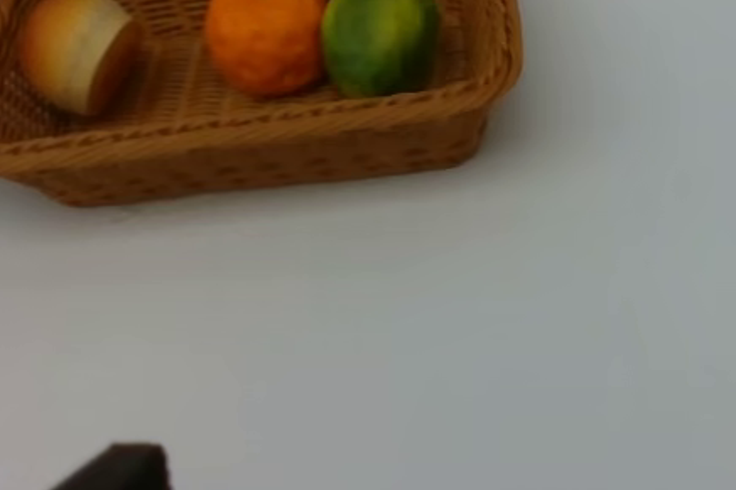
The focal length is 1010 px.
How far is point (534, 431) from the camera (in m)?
0.438
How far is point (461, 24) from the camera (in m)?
0.638
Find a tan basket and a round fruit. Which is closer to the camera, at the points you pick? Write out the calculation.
Tan basket: pixel (179, 136), depth ≈ 50.1 cm
Round fruit: pixel (260, 29), depth ≈ 56.6 cm
Comparison: 50.1 < 56.6
Answer: tan basket
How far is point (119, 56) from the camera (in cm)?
59.2
